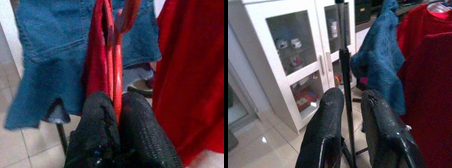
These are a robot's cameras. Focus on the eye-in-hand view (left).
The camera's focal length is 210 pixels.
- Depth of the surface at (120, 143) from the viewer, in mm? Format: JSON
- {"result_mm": 71}
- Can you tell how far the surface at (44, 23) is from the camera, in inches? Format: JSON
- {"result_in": 10.6}
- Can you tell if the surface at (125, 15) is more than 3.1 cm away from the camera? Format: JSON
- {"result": true}
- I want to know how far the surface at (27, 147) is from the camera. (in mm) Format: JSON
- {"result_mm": 892}
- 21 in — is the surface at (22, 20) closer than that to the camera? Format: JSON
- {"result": true}
